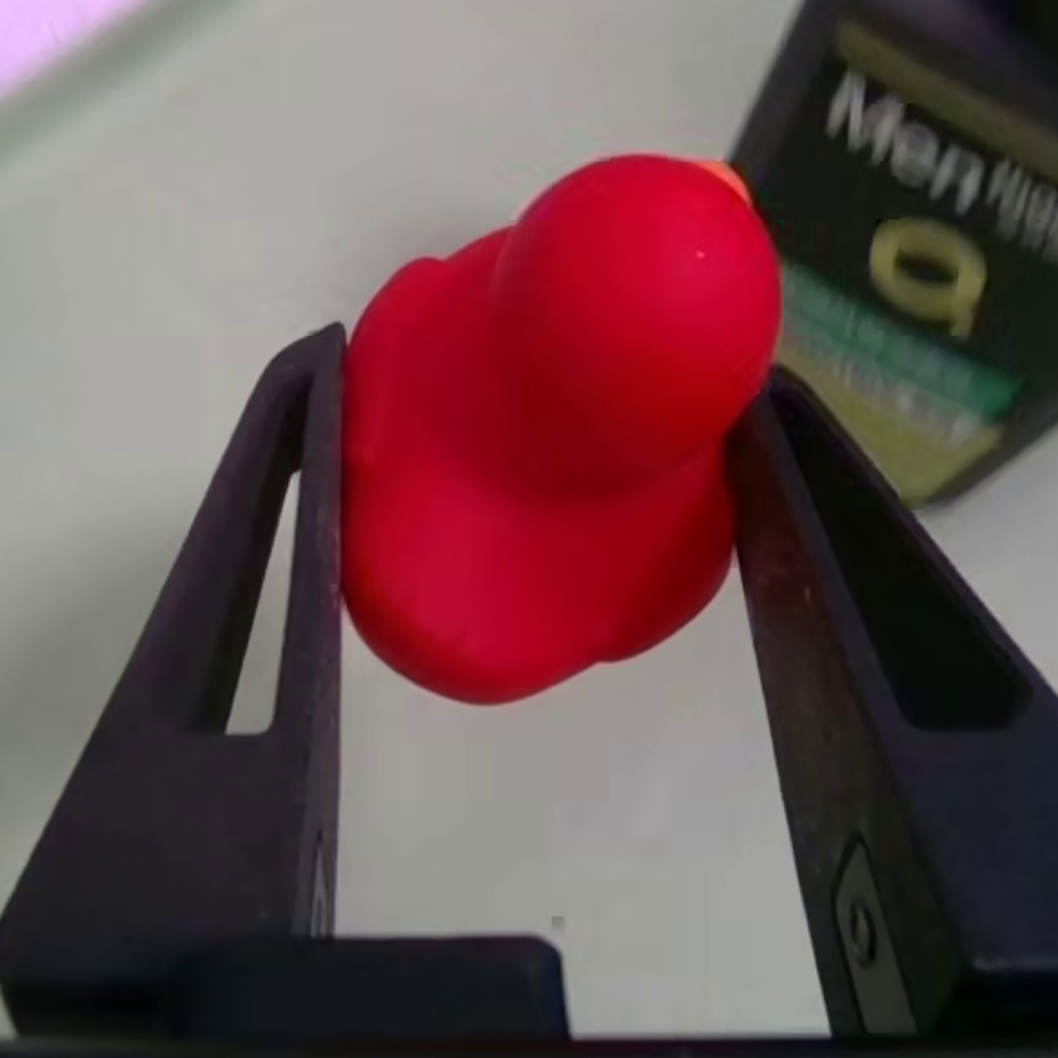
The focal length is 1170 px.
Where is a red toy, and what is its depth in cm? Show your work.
Pixel: (547, 425)
Edges: (558, 684), (564, 177)
Apparent size = √((564 - 558)² + (684 - 177)²) = 507 px
True size ≈ 4.6 cm
Depth = focal length · true size / apparent size = 1170 · 4.6 / 507 = 10.6 cm
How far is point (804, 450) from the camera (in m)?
0.104
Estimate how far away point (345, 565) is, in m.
0.108
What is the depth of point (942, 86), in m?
0.136
